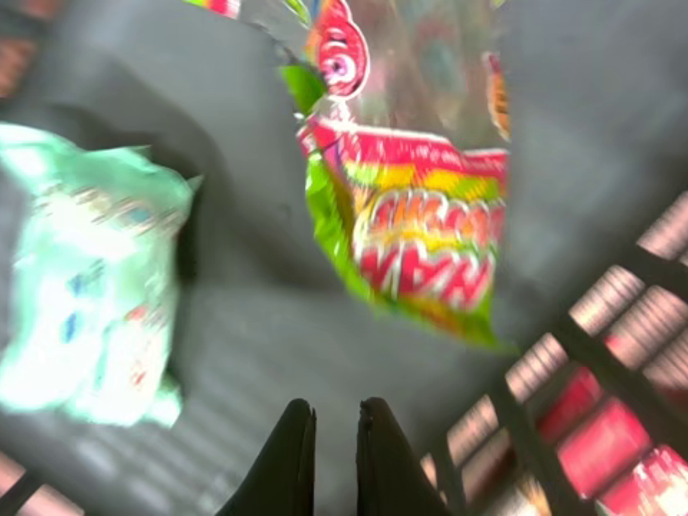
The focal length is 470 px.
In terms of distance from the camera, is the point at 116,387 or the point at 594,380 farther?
the point at 116,387

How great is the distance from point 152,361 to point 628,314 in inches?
7.01

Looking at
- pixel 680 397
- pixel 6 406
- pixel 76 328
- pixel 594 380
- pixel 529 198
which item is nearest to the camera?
pixel 680 397

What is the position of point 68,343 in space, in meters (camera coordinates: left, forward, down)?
(0.107, 0.176, 0.033)

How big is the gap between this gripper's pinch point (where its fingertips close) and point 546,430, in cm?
9.4

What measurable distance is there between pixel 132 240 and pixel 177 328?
0.192ft

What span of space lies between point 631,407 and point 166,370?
0.188m

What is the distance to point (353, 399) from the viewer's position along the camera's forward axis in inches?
8.67

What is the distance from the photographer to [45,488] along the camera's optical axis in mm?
216

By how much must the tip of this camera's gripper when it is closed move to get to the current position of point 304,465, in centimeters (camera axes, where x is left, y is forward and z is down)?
(0.2, -2.4, -0.2)

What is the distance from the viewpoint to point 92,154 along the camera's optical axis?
6.86 inches

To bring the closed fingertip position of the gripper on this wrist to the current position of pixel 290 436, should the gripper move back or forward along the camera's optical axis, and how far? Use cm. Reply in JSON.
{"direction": "back", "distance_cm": 1.9}

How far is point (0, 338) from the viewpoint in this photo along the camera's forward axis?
0.226 m

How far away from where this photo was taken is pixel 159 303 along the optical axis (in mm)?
182

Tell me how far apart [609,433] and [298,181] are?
0.143 metres

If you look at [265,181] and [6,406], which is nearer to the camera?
[265,181]

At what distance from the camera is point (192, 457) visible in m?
0.230

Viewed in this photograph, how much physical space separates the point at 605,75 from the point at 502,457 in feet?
0.500

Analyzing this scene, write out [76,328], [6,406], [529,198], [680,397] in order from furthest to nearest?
[6,406]
[529,198]
[76,328]
[680,397]

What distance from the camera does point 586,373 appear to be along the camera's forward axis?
15.7cm

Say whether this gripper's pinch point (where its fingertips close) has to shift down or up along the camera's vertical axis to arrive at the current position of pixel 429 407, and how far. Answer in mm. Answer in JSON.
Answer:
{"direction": "down", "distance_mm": 35}

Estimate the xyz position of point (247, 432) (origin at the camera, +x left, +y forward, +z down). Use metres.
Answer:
(0.047, 0.226, 0.085)

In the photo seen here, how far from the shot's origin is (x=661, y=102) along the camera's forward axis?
18.6cm

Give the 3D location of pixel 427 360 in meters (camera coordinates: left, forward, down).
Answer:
(-0.038, 0.214, 0.047)

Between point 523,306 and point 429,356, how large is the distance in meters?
0.047

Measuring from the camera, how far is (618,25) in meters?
0.184

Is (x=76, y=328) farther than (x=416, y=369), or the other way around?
(x=416, y=369)
